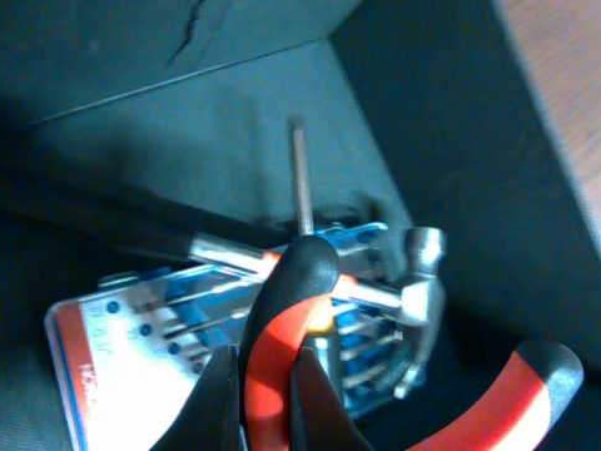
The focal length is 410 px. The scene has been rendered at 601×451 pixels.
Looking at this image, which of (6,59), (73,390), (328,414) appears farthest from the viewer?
(73,390)

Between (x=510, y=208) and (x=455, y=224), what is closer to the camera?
(x=510, y=208)

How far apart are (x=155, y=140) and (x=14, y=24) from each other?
0.220ft

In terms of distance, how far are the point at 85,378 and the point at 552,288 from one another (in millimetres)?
168

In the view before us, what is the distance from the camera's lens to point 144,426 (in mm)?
133

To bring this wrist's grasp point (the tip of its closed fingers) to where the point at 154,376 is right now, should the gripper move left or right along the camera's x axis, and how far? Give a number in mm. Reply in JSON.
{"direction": "left", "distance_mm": 42}

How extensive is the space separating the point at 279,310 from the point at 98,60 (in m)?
0.09

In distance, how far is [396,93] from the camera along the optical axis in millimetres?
176

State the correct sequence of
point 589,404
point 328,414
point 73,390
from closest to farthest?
point 328,414 → point 73,390 → point 589,404

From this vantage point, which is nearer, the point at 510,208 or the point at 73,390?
the point at 73,390

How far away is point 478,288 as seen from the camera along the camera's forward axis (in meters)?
0.19

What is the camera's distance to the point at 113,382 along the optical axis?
130 mm

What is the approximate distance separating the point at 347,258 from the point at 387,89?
75mm

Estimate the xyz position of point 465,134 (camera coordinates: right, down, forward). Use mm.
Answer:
(62, -34, 158)

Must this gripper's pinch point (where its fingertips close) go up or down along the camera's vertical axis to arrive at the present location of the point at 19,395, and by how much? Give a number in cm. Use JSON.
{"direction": "down", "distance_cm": 1.9}

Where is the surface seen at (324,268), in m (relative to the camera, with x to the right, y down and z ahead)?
(0.005, 0.008, 0.081)

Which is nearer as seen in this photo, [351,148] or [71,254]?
[71,254]

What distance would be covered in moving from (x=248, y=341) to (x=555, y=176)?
117 mm

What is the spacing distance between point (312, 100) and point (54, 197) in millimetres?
117

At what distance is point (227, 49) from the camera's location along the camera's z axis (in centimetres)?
15.3

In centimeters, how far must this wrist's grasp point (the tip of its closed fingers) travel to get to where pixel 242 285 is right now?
6.1

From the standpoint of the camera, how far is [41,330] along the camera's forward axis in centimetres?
12.4

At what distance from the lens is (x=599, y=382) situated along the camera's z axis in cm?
15.7

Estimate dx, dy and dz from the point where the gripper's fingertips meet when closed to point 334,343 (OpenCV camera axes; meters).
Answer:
(0.021, 0.010, 0.058)

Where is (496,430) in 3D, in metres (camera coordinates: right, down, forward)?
(0.037, 0.039, 0.080)

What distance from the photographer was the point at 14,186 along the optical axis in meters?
0.11

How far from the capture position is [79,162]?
13.7 centimetres
